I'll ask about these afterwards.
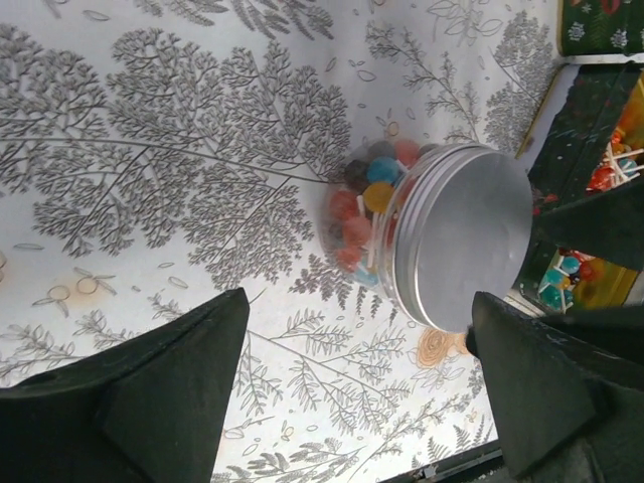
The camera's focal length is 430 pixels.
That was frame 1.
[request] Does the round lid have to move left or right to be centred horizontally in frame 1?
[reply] left
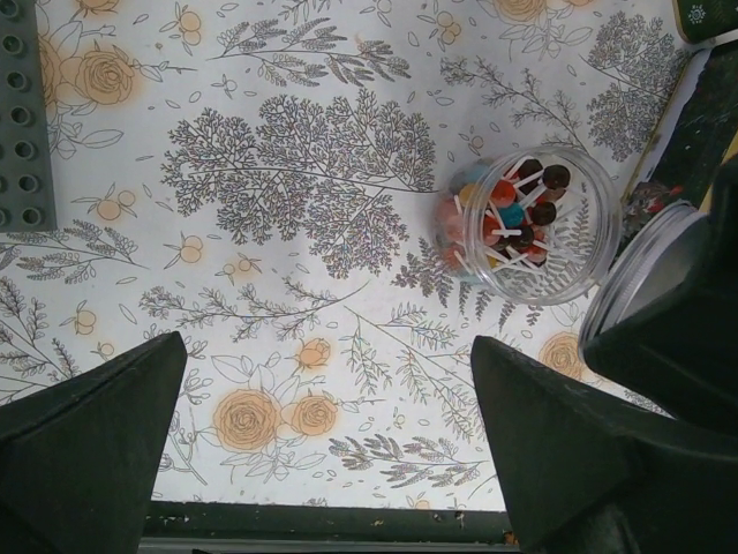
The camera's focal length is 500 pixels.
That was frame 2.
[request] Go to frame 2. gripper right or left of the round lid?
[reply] left
